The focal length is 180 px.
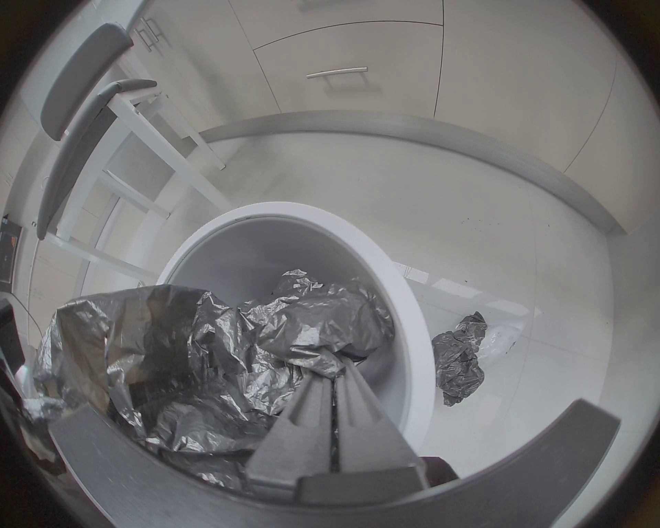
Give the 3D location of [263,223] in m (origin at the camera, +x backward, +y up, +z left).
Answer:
(-0.128, 0.030, 0.051)

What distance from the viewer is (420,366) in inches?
2.71

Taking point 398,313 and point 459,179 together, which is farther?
point 459,179

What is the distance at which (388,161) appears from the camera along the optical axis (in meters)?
0.43

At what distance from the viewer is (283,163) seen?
1.706 feet

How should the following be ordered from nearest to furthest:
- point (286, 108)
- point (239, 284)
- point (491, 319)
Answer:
point (239, 284) → point (491, 319) → point (286, 108)

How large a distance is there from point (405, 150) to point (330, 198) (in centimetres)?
27.0

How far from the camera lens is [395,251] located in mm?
342

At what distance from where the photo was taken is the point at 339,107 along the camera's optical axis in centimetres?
38.5

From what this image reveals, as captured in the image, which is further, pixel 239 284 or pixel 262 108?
pixel 262 108

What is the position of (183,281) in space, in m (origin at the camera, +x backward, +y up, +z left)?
(-0.140, -0.017, 0.140)

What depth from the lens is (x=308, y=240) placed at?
14.0 cm

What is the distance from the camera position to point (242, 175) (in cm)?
55.2

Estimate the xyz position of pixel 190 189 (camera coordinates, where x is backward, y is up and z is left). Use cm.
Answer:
(-62.6, 32.9, 61.8)

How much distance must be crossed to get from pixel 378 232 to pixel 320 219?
0.916ft

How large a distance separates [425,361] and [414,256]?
11.55 inches

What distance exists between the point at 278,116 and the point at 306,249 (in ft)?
2.10

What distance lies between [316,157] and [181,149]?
3.126ft

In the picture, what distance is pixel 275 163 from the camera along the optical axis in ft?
1.74

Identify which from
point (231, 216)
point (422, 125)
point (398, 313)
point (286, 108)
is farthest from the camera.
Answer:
point (286, 108)

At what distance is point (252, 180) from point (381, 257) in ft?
1.90

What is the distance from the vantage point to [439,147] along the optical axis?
416 mm

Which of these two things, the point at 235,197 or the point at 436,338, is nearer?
the point at 436,338
